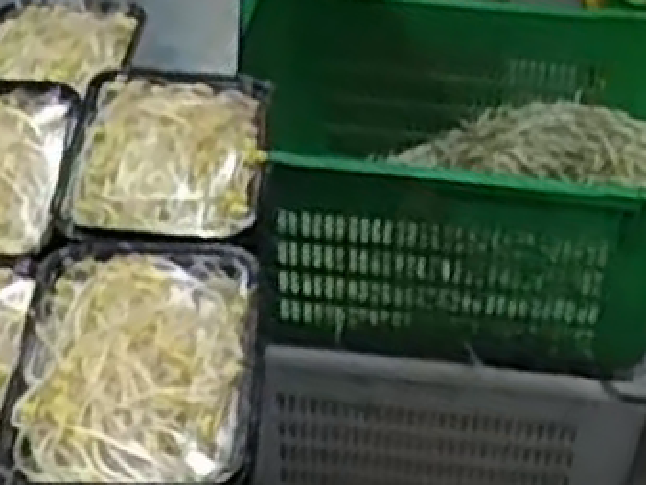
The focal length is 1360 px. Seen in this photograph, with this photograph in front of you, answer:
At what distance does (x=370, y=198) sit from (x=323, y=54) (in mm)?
483

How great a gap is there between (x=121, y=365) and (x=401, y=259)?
36.07 inches

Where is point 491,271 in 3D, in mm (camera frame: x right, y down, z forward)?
(203, 34, 1622)

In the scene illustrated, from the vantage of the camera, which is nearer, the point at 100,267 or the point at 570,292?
the point at 100,267

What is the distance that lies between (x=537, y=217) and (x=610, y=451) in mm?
415

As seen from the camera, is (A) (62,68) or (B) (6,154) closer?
(B) (6,154)

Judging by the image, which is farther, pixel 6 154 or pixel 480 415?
pixel 480 415

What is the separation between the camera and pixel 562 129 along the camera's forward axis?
1.778 m

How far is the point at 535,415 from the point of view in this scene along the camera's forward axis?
1700 millimetres

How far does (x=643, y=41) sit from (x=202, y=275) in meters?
1.155

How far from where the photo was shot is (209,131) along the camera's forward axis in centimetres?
90.4

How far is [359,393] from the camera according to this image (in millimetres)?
1724

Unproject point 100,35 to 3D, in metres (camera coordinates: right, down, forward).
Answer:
(-0.179, -0.168, 1.118)

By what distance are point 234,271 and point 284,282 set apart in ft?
2.798

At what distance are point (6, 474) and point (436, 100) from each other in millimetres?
1359

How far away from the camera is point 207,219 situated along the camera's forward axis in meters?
0.830

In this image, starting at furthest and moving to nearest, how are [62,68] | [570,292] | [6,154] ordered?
[570,292], [62,68], [6,154]

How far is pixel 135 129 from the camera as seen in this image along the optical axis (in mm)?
902

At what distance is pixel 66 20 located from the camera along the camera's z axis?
1127mm

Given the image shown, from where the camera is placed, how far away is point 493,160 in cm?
171.5

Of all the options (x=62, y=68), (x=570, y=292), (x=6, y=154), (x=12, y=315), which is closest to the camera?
(x=12, y=315)

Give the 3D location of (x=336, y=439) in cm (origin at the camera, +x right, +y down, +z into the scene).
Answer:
(2.0, 25.8, 181.2)

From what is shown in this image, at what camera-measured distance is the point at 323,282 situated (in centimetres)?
164.7
